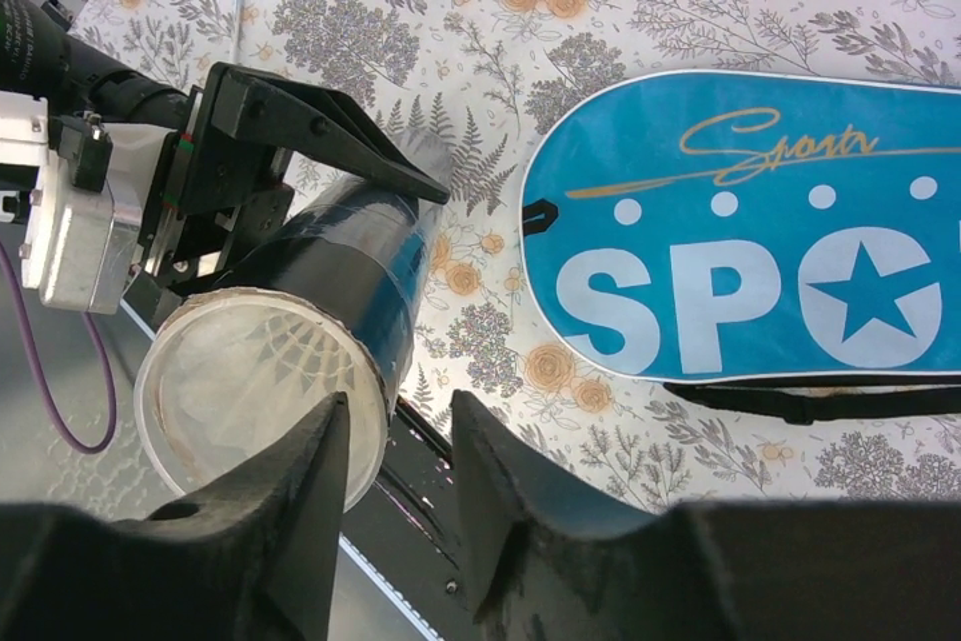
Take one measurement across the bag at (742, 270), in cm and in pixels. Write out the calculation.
Actual size ~ 25.7 cm
Endpoints: (742, 74), (742, 410)
Apparent size = 410 - 74 = 336 px
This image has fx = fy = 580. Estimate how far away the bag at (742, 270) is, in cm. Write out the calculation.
Depth = focal length * actual size / apparent size = 580 * 25.7 / 336 = 44.4 cm
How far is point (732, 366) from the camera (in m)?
0.432
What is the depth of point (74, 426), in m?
0.614
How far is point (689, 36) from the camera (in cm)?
46.0
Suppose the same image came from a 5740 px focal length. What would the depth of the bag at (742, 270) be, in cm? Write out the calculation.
Depth = focal length * actual size / apparent size = 5740 * 25.7 / 336 = 439.0 cm
